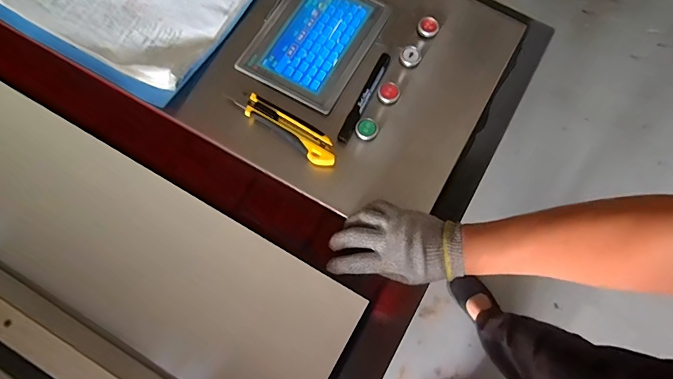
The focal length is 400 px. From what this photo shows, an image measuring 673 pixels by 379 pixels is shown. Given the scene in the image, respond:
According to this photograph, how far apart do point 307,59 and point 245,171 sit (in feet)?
0.585

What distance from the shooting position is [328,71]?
1.796 feet

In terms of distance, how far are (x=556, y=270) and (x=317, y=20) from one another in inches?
17.23

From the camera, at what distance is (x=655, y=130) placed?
133.9 cm

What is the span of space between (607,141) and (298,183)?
129.6 cm

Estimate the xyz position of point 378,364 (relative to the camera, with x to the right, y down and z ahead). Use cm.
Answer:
(4.8, 20.1, 46.4)

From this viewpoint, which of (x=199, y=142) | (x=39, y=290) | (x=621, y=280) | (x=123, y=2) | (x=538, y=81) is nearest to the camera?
(x=621, y=280)

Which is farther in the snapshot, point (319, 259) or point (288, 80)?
point (288, 80)

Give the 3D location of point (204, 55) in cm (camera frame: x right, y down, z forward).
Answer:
(-17.5, -17.9, 53.7)

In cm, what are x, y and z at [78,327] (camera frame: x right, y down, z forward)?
(-25.6, 13.6, 40.0)

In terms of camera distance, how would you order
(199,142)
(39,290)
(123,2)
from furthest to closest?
(123,2) > (199,142) > (39,290)

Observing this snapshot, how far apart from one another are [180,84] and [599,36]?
1.527 m

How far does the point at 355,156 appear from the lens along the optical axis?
0.513 metres

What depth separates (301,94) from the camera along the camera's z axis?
0.532 meters

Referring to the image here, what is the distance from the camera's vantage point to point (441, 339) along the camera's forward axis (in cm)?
114.8

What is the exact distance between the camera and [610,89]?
138.2 centimetres

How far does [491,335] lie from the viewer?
102.1 cm

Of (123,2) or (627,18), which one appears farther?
(627,18)

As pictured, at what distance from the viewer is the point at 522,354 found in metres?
0.854

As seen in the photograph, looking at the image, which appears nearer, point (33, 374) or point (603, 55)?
point (33, 374)

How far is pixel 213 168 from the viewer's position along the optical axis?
0.504 meters

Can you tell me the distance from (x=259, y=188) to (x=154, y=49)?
9.52 inches

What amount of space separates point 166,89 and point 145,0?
0.152 metres
